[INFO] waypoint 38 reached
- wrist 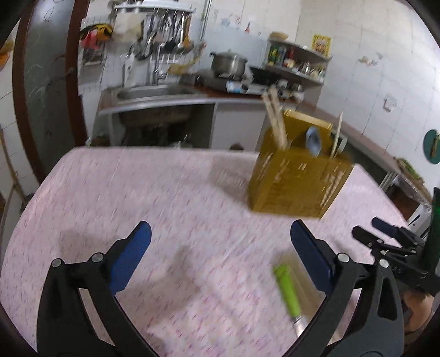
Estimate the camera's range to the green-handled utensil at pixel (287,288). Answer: 172 millimeters
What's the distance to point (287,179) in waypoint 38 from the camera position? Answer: 238 millimeters
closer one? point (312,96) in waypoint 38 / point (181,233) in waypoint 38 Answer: point (181,233) in waypoint 38
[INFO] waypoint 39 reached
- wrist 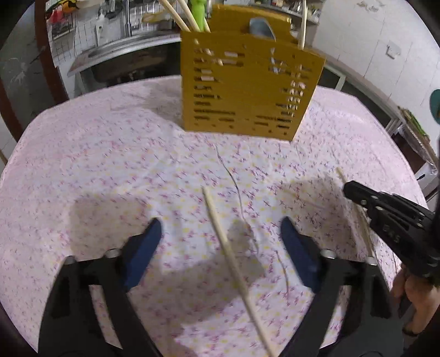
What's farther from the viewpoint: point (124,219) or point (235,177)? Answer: point (235,177)
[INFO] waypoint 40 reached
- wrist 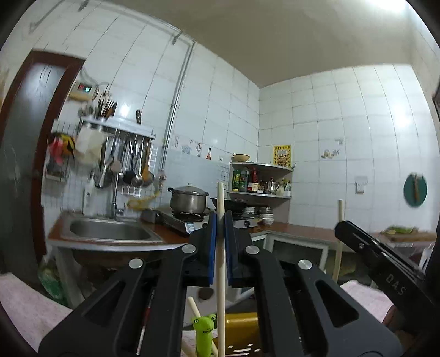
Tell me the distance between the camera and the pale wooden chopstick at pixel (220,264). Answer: 106 millimeters
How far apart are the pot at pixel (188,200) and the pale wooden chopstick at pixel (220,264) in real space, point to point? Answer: 985 millimeters
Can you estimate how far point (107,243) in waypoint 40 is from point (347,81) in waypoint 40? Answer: 2658 millimeters
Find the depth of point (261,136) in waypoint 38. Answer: 1406 millimeters
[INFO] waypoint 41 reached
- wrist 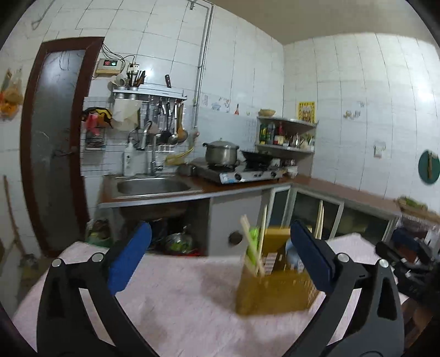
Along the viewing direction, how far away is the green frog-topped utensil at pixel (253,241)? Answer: 264 millimeters
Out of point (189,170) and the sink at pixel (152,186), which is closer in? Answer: the sink at pixel (152,186)
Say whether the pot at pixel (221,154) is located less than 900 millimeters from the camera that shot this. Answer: no
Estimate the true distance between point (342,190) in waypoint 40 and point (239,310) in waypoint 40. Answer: 1526 millimeters
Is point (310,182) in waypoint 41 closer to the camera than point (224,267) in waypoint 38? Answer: no
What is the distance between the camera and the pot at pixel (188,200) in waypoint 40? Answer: 1065 millimeters
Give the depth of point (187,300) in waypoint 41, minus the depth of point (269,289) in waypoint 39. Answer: 150 millimeters
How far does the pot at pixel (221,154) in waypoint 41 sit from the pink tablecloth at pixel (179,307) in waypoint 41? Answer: 1056 millimeters
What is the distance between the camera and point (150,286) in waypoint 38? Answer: 157 millimeters
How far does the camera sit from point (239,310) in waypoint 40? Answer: 1106 millimeters
